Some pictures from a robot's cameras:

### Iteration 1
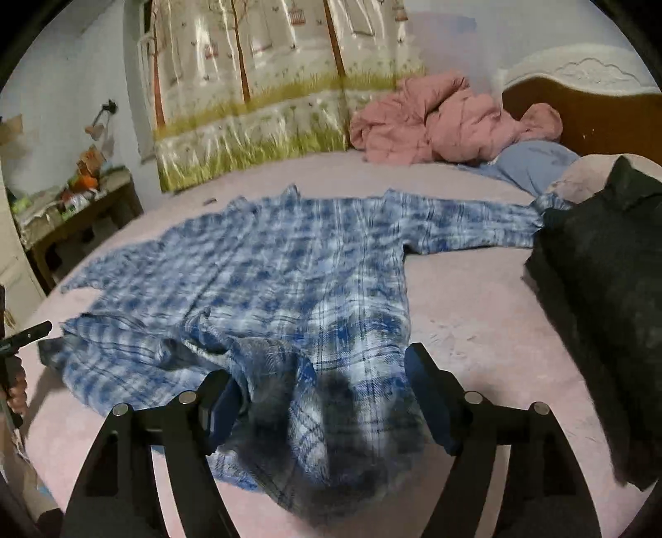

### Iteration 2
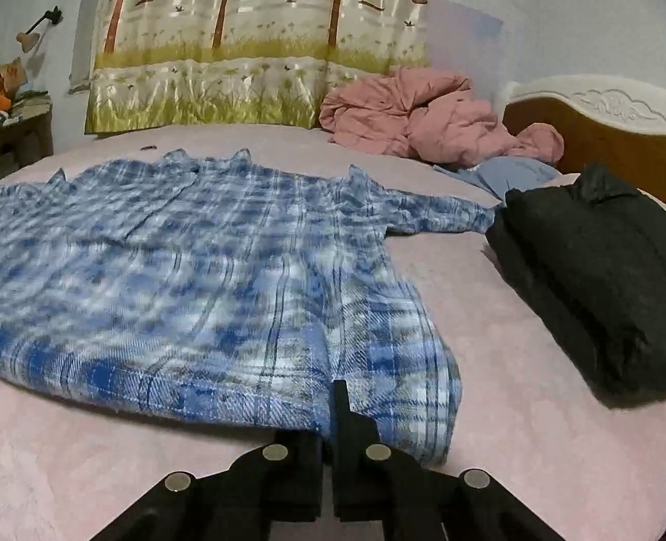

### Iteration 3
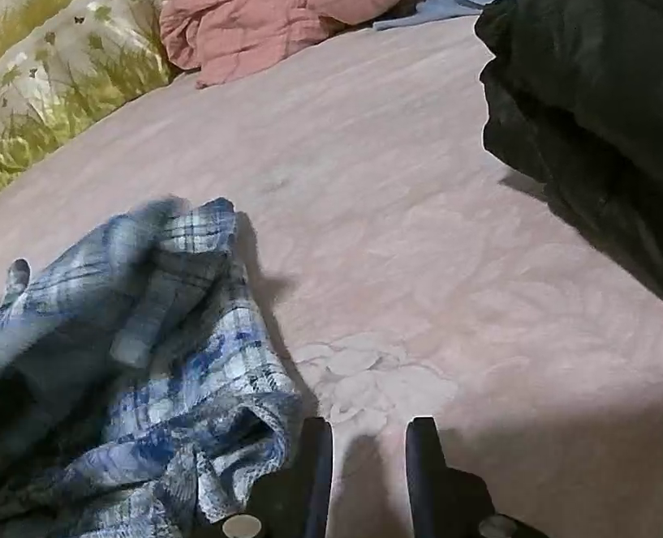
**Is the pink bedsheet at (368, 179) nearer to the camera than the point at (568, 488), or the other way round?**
point at (568, 488)

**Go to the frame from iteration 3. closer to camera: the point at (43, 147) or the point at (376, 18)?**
point at (376, 18)

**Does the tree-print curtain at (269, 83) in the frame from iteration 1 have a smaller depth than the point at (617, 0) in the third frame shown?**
No

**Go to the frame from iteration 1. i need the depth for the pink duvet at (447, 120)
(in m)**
0.631

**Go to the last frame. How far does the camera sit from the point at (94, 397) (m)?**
0.182

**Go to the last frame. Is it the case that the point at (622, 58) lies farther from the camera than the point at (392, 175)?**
No

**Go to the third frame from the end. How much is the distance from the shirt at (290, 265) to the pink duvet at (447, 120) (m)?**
0.704

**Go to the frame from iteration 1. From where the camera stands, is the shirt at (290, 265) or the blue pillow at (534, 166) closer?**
shirt

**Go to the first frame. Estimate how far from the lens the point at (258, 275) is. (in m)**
0.340

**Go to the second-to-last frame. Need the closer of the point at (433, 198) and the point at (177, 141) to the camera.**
point at (433, 198)

